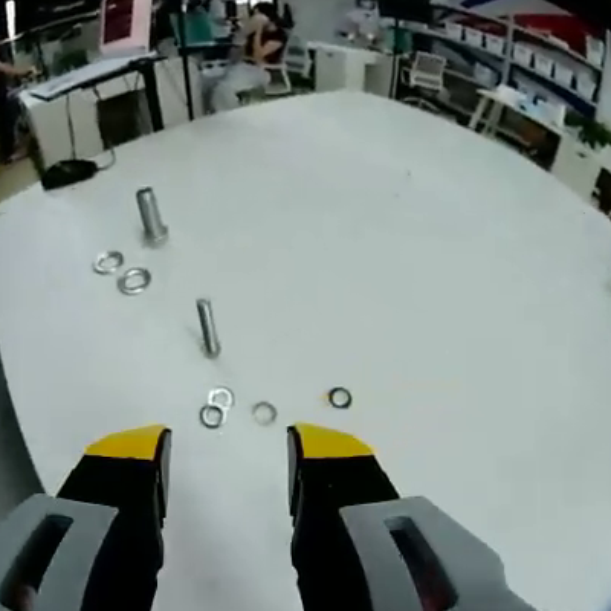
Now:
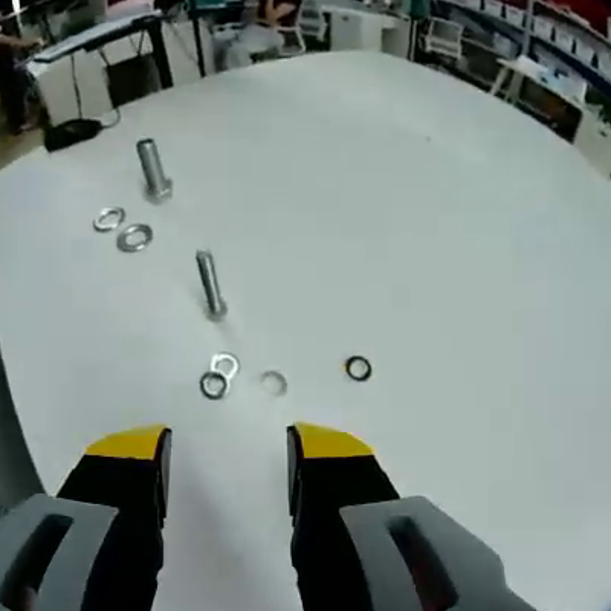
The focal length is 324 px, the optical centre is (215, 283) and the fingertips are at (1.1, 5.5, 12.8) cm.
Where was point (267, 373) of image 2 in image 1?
[259, 404]
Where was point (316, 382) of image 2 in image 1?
[302, 410]
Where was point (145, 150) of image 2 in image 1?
[144, 199]
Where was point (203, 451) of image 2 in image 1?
[202, 474]
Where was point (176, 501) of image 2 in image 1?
[175, 505]
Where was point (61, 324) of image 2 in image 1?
[66, 361]
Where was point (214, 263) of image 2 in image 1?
[212, 308]
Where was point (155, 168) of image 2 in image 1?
[152, 216]
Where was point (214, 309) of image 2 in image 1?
[210, 348]
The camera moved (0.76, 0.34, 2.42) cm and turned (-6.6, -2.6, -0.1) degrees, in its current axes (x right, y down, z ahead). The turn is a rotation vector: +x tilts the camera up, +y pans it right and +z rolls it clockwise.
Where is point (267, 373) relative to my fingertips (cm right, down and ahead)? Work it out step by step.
Match in image 1: (259, 404)
Lens distortion: small
With the camera's turn undone = (259, 404) rotated by (6.6, 2.6, 0.1) degrees = (272, 364)
Parallax in y = 364 − 373 = -9 px, too small to triangulate
Depth by eye ≈ 19.8 cm
Right of the camera ≈ 3.3 cm
Down from the camera ≈ 5.8 cm
Offset = (right, down, depth) − fingertips = (3.3, 5.8, 19.8) − (1.1, 5.5, 12.8) = (2.2, 0.3, 7.0) cm
If I closed now, would that point be between the fingertips? no
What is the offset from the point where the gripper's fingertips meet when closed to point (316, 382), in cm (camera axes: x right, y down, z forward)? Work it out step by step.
Match in image 1: (302, 410)
Lens distortion: too large to triangulate
Depth by eye ≈ 18.9 cm
Right of the camera ≈ 6.3 cm
Down from the camera ≈ 6.2 cm
Offset = (right, down, depth) − fingertips = (6.3, 6.2, 18.9) − (1.1, 5.5, 12.8) = (5.2, 0.7, 6.1) cm
If I closed now, would that point be between the fingertips? no
